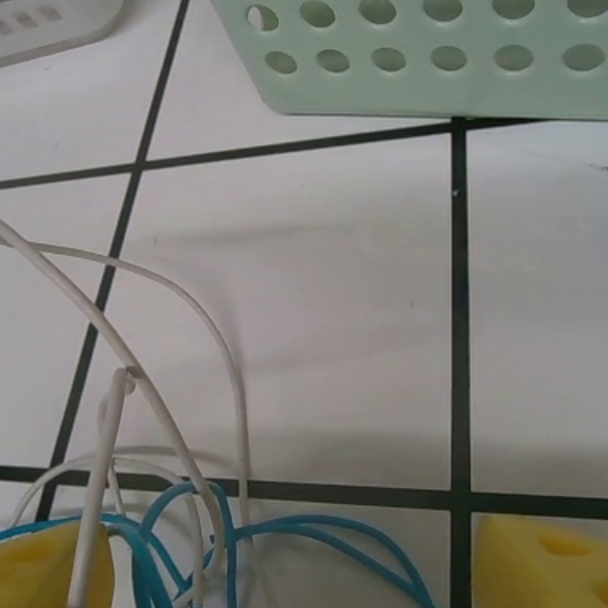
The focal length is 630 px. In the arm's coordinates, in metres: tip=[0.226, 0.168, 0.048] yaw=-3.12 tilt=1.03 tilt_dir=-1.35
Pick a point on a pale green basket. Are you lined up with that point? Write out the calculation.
Pale green basket: pixel (487, 24)
Going straight down, the gripper lands at: (355, 587)
Offset right in the picture ≈ 0.046 m
Offset up in the picture ≈ 0.107 m
Picture right, in the arm's axes = (cos(yaw), sin(yaw)) = (cos(-3.12), sin(-3.12)) = (-1.000, -0.022)
Picture up, in the arm's axes = (-sin(yaw), cos(yaw)) = (0.022, -1.000)
Move = offset right · picture right + offset up · picture up = 0.046 · (-1.000, -0.022) + 0.107 · (0.022, -1.000) = (-0.044, -0.108) m
New position = tip + move = (0.226, 0.168) + (-0.044, -0.108) = (0.182, 0.060) m
Length of the move = √((-0.044)² + (-0.108)²) = 0.117 m
Lined up (within 0.02 m)? 0.117 ≥ 0.02, so no
